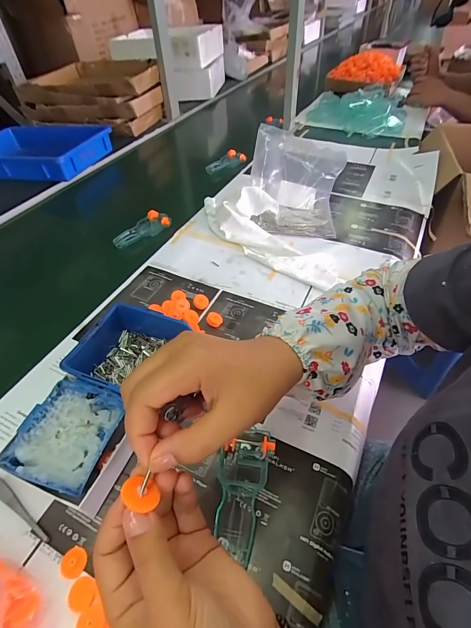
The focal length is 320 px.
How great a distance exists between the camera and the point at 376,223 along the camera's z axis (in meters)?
0.65

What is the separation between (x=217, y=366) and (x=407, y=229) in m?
0.59

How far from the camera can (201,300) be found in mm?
492

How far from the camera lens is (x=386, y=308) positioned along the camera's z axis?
32.6 centimetres

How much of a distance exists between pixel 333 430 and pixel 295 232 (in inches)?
15.12

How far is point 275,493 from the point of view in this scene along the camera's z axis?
0.32 meters

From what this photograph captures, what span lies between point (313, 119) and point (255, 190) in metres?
0.62

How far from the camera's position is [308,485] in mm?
328

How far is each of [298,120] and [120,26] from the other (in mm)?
1774

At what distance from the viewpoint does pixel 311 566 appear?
284mm

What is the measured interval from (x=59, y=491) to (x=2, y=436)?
0.437ft

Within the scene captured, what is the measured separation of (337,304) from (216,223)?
1.361ft

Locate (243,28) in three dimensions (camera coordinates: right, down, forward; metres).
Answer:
(0.045, -1.568, 1.772)

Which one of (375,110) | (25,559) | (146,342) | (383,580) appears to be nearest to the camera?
(383,580)

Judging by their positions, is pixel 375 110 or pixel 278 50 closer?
pixel 375 110

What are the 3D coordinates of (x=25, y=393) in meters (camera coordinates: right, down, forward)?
(-0.263, 0.099, 0.404)

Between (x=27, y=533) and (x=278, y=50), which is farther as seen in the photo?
(x=278, y=50)

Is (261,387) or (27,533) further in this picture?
(27,533)

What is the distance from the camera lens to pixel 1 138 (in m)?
1.03

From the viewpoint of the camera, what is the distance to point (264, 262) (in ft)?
1.86

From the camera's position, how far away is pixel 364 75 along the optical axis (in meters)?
1.21

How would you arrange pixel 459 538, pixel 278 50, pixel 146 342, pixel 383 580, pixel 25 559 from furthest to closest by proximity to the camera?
pixel 278 50 > pixel 146 342 > pixel 25 559 > pixel 383 580 > pixel 459 538

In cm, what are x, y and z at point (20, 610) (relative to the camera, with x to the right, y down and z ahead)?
(-16.6, 22.9, 25.0)
